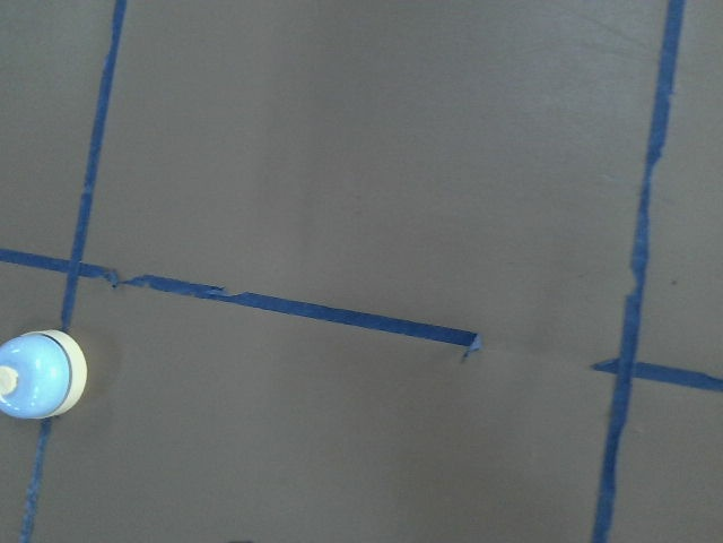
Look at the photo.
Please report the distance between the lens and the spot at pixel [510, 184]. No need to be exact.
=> approx. 34 cm
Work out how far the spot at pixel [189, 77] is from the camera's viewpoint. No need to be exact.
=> approx. 38 cm
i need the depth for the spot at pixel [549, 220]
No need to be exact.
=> approx. 33 cm
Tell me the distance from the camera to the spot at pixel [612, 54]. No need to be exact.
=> approx. 33 cm
